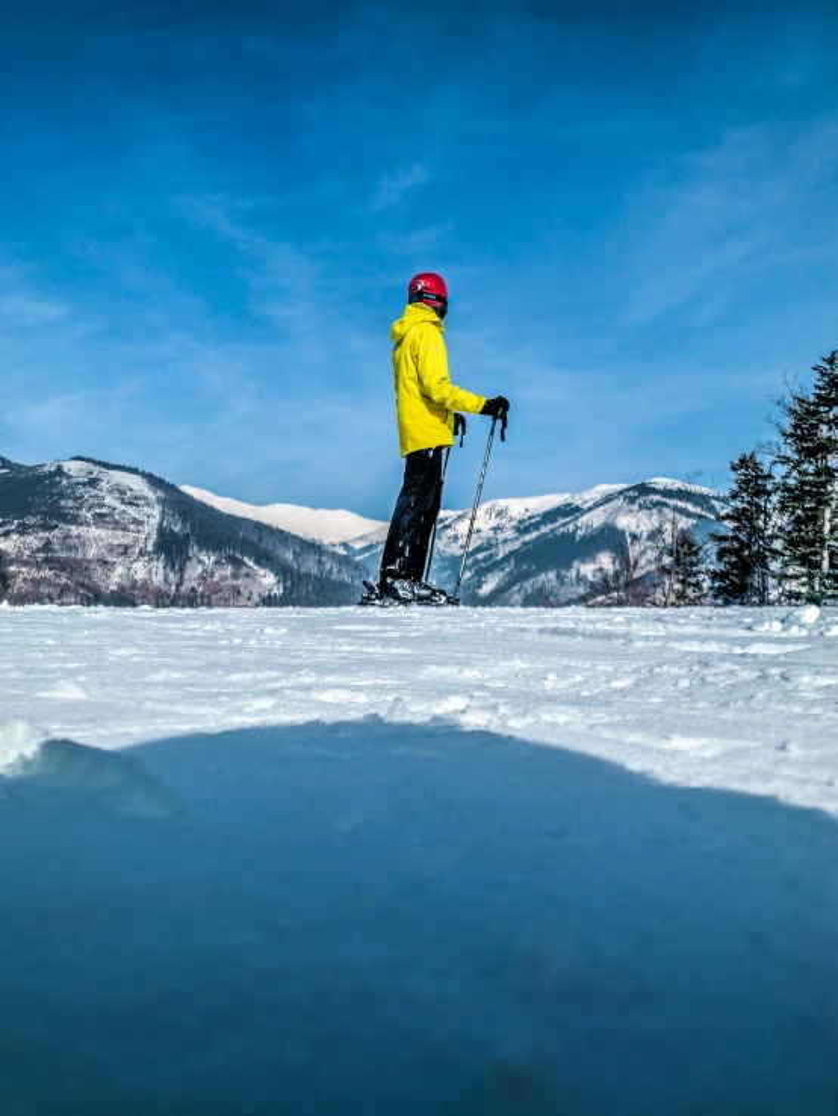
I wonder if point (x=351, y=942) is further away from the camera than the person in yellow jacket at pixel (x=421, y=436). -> No
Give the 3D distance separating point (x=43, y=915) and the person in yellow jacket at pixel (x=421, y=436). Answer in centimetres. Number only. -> 353
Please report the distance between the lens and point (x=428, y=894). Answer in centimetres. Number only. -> 167
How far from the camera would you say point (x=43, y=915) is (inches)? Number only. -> 64
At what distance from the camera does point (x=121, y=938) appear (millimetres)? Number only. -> 1608
